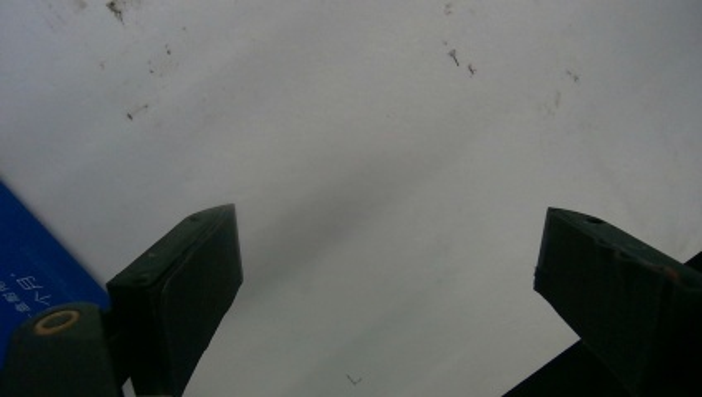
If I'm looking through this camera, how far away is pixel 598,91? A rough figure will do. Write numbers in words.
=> One hundred seventy-four millimetres.
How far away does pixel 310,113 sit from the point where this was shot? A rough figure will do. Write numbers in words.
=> One hundred sixty millimetres.
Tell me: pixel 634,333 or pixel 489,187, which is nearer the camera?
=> Pixel 634,333.
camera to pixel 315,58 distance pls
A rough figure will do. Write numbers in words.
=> One hundred fifty-seven millimetres.
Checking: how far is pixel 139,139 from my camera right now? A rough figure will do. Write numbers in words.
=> One hundred fifty-four millimetres.
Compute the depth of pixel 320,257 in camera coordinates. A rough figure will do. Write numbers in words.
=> One hundred seventy millimetres.
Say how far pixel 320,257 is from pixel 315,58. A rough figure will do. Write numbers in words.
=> Ninety millimetres.
